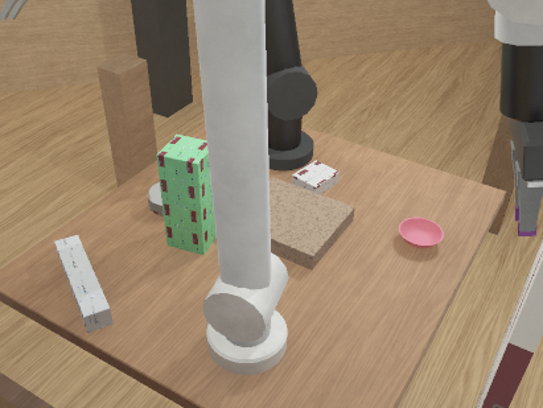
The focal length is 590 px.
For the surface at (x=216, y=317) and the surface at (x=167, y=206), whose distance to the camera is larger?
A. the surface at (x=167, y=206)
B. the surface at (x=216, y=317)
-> A.
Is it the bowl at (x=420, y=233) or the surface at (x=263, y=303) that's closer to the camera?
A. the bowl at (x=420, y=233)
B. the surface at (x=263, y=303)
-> B.
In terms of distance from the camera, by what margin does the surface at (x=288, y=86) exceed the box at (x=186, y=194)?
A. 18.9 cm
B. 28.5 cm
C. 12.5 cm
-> A.
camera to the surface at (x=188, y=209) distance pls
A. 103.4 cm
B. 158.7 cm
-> A.
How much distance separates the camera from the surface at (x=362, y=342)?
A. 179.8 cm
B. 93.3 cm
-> B.
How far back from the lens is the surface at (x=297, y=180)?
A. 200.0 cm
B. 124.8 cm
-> B.
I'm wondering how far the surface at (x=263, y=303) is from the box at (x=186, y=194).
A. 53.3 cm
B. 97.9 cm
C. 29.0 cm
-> C.
